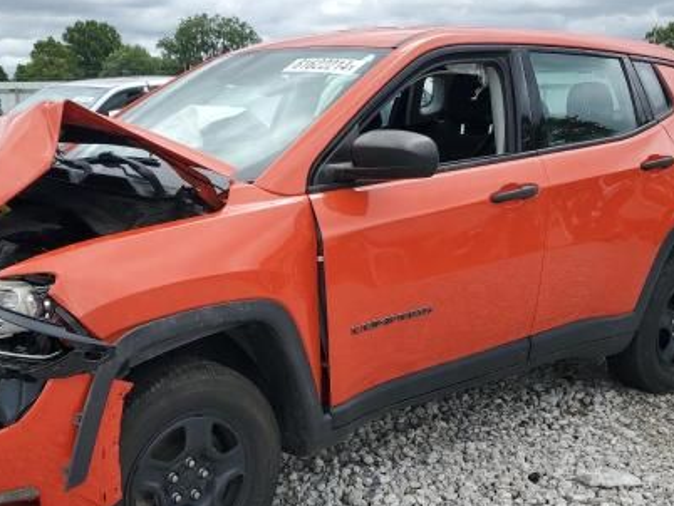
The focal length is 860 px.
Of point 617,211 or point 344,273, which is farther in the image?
point 617,211

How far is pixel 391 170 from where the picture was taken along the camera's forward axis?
9.64 ft

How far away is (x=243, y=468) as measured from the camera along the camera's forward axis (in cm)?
284

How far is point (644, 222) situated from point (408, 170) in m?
1.82

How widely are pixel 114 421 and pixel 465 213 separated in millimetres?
1653

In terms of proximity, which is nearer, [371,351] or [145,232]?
[145,232]

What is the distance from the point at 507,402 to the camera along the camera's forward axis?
4.55m

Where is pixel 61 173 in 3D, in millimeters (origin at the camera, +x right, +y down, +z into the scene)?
(-954, -276, 2950)

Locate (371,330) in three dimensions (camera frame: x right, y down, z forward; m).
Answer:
(0.12, 0.28, 3.14)

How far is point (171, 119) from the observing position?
149 inches

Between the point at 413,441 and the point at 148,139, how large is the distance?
6.69 feet

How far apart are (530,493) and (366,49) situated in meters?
1.97

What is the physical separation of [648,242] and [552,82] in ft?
3.09

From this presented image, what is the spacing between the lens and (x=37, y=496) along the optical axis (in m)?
2.39

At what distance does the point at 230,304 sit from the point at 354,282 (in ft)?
1.76

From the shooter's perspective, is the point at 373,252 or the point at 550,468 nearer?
the point at 373,252

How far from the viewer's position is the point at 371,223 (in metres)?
3.11

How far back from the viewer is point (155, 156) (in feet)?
9.81

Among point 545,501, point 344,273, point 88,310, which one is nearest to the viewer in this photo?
point 88,310

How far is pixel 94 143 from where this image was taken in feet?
9.33

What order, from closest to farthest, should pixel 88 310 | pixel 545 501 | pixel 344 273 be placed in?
1. pixel 88 310
2. pixel 344 273
3. pixel 545 501

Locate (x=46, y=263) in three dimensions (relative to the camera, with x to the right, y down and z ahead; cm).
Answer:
(-83, 3, 243)

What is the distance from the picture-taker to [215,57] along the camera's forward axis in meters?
4.40
